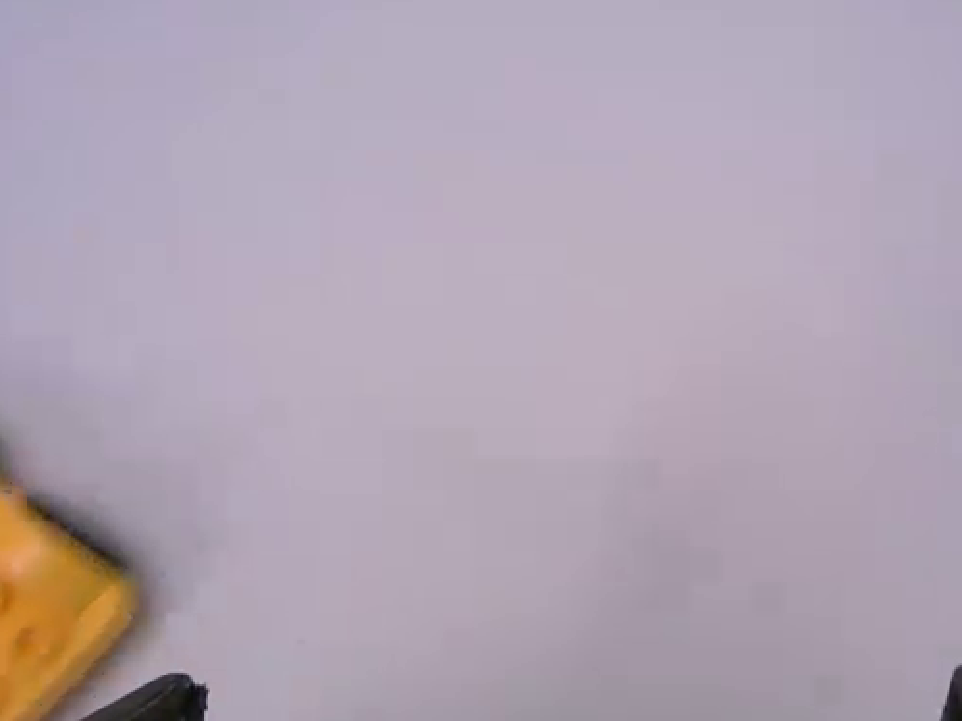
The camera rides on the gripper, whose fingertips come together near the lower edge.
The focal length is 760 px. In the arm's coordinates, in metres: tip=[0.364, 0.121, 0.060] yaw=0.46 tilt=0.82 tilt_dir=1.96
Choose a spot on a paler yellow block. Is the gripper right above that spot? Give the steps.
Paler yellow block: pixel (41, 606)
Spot straight below the gripper: (550, 719)
Offset right in the picture ≈ -0.114 m
Offset up in the picture ≈ 0.024 m
Picture right, in the arm's axes = (cos(yaw), sin(yaw)) = (cos(0.46), sin(0.46)) = (0.896, 0.444)
Picture up, in the arm's axes = (-sin(yaw), cos(yaw)) = (-0.444, 0.896)
Move = offset right · picture right + offset up · picture up = -0.114 · (0.896, 0.444) + 0.024 · (-0.444, 0.896) = (-0.113, -0.029) m
Target = tip + move = (0.364, 0.121) + (-0.113, -0.029) = (0.251, 0.092) m
Length of the move = √((-0.113)² + (-0.029)²) = 0.117 m
Lined up (within 0.02 m)? 0.117 ≥ 0.02, so no
